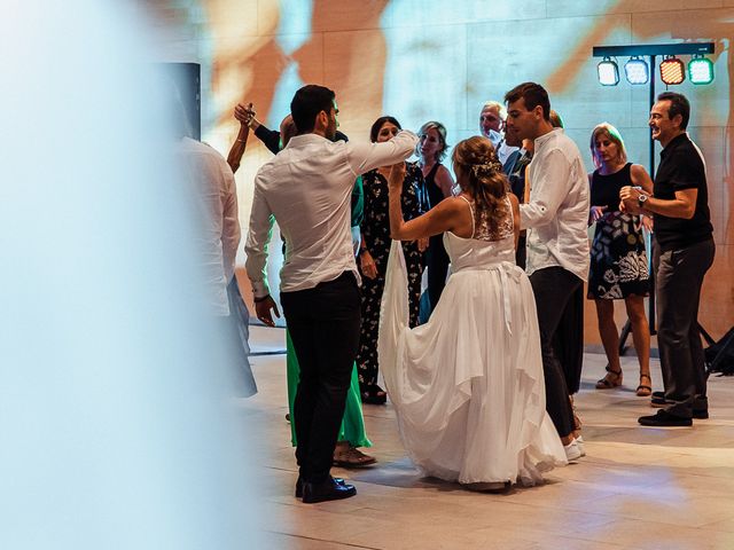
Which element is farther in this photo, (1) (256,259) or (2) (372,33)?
(2) (372,33)

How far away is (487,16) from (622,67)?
49.6 inches

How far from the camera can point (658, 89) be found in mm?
10539

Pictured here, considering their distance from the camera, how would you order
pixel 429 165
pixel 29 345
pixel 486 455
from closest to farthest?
pixel 29 345
pixel 486 455
pixel 429 165

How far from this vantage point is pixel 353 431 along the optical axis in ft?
21.6

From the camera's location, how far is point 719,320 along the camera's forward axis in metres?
10.4

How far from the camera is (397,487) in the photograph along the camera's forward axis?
6.12 meters

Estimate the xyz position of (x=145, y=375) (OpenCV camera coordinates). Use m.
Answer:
(-0.96, 0.44, 5.93)

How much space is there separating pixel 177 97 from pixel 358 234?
1.99 m

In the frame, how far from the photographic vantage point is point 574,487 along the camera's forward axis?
6066 millimetres

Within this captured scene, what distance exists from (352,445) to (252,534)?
4.58ft

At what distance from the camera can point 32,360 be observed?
5047 mm

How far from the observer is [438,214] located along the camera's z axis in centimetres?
604

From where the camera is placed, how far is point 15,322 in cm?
495

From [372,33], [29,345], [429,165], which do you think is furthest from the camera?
[372,33]

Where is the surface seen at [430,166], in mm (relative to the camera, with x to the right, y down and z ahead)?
(445, -759, 9562)

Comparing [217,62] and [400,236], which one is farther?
[217,62]

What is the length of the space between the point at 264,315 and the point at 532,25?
5874 mm

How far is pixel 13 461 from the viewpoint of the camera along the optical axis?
195 inches

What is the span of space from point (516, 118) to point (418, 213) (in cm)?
199

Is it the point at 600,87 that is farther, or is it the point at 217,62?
the point at 217,62

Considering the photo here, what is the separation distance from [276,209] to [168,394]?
3.24 feet

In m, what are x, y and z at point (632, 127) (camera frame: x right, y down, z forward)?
(2.05, -1.14, 10.54)
